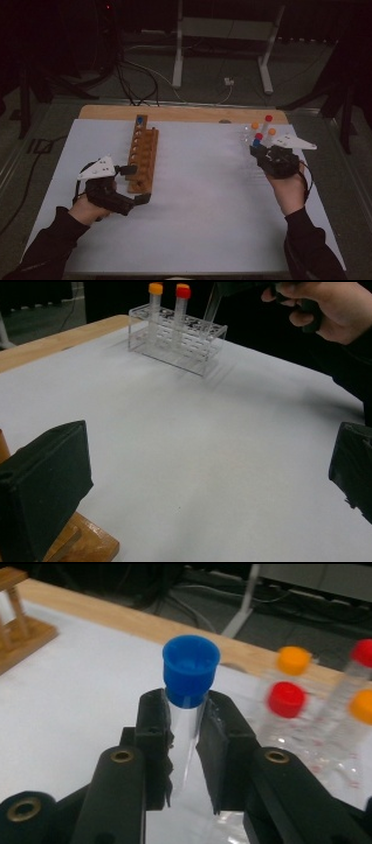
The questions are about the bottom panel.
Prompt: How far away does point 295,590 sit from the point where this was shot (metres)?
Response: Depth: 1.935 m.

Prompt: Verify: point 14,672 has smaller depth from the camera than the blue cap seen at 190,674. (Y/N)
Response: N

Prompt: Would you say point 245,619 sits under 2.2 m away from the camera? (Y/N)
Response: Y

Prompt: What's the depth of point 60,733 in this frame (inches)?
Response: Roughly 10.7 in.

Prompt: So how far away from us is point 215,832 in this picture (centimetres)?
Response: Somewhere near 22.6 cm.

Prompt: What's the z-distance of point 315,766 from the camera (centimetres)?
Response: 20.1 cm, roughly.

